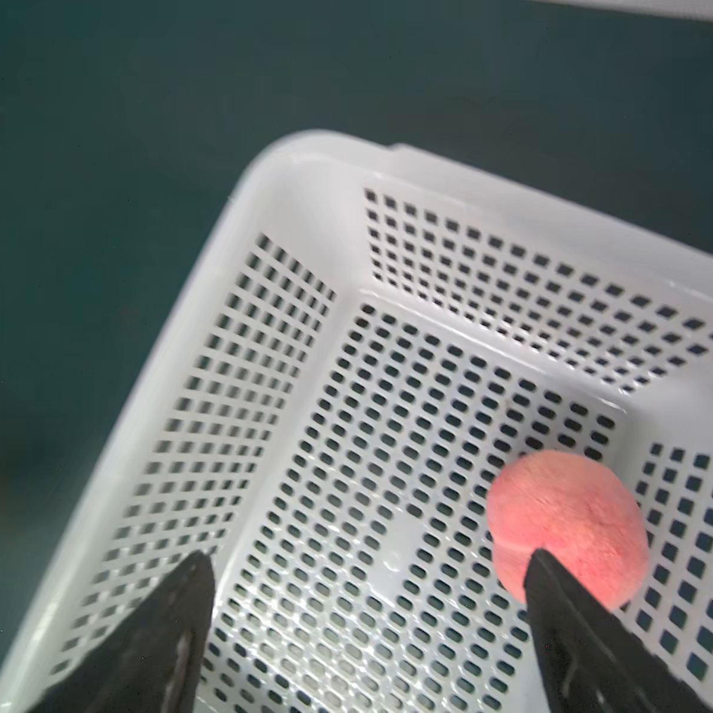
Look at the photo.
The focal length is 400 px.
Question: The white basket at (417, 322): how far in front of the fingers, along the direction the hand points? No need to be exact.
Answer: 187 mm

Question: does the gripper's pointing line pass within 18 mm of the white basket
Answer: nope

